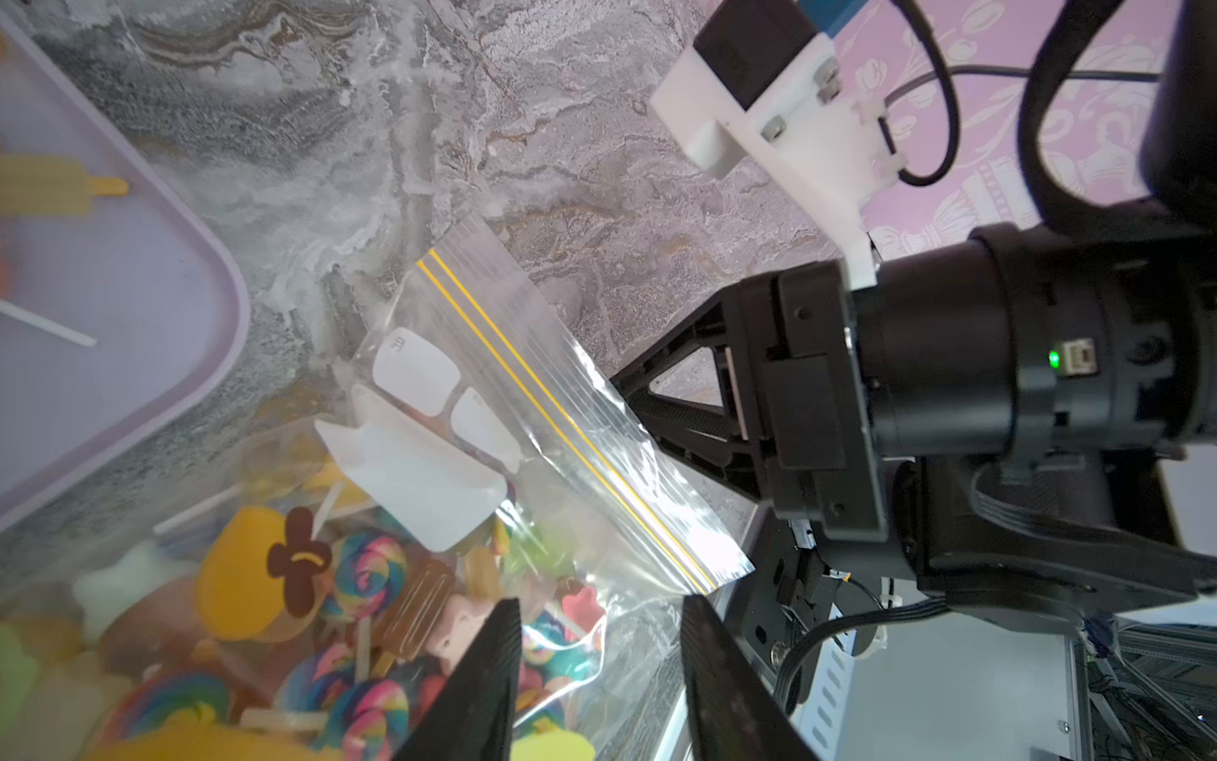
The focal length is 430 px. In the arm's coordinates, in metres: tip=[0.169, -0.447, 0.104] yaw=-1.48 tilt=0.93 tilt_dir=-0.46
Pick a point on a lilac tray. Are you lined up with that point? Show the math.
Lilac tray: pixel (128, 273)
Going straight down, the gripper lands at: (469, 570)
Offset right in the image ~ -0.111 m
Offset up in the image ~ 0.085 m
Image right, in the arm's axes = (cos(yaw), sin(yaw)) = (cos(-1.48), sin(-1.48)) = (0.091, -0.996)
Image up, in the arm's axes = (-sin(yaw), cos(yaw)) = (0.996, 0.091)
Move = offset right * image right + offset up * image up = -0.111 * (0.091, -0.996) + 0.085 * (0.996, 0.091) = (0.075, 0.118) m
Target = tip + move = (0.169, -0.447) + (0.075, 0.118) = (0.244, -0.329) m
Length of the move = sqrt(0.075**2 + 0.118**2) = 0.140 m
Lined up (within 0.02 m)? 0.140 >= 0.02, so no
